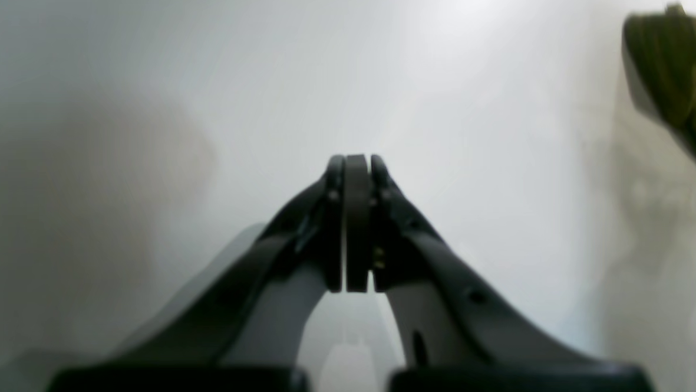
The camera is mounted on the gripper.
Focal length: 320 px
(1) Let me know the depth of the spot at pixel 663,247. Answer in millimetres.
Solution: Close to 214 mm.
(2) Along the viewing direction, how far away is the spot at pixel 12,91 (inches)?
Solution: Roughly 6 in.
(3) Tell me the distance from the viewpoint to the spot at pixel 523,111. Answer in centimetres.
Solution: Close to 22 cm.
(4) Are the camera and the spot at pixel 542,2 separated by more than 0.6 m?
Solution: no
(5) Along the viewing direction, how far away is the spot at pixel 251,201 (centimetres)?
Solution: 17 cm or so.
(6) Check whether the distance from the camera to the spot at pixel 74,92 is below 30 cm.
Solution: yes
